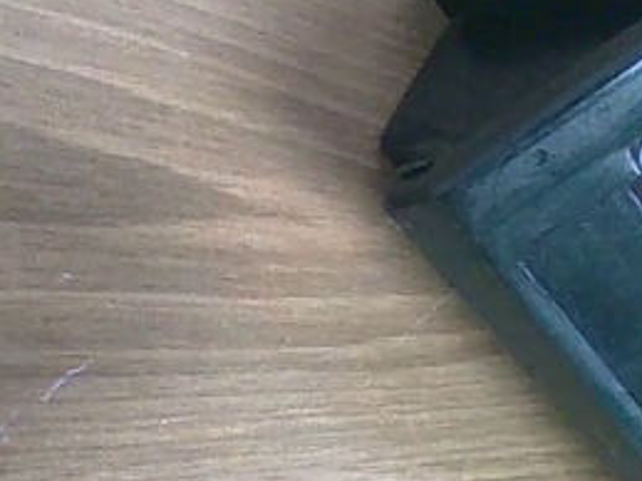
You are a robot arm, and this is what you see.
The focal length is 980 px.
Can you tell how far point (45,164) is from the camera (centimeters)? No need to be exact.
=> 11cm
distance from camera to point (63,328) (centimeters)? No need to be exact.
=> 11cm
How far is point (583,234) away from point (63,328) (centimeters)? No need to be exact.
=> 6cm
